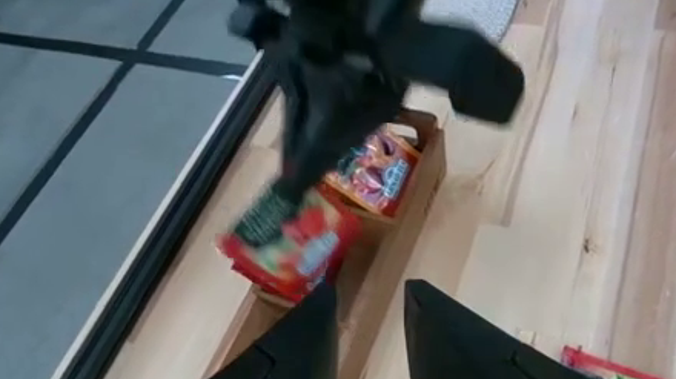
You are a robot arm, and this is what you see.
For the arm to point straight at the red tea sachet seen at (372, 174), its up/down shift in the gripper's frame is 3 centimeters down.
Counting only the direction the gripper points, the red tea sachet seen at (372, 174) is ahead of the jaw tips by 24 centimeters.
